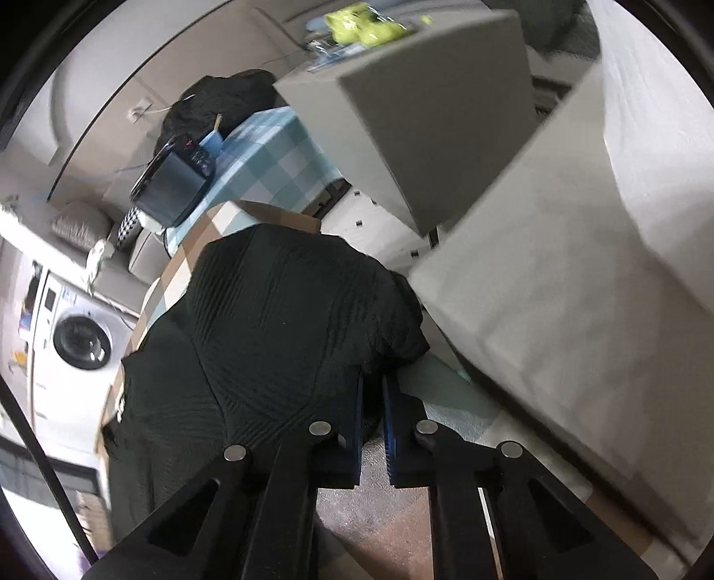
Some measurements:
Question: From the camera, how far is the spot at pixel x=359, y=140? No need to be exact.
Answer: ~38 cm.

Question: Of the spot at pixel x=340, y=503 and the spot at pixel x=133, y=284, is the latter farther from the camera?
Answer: Yes.

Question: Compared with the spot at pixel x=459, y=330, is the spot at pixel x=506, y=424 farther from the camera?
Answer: Yes.

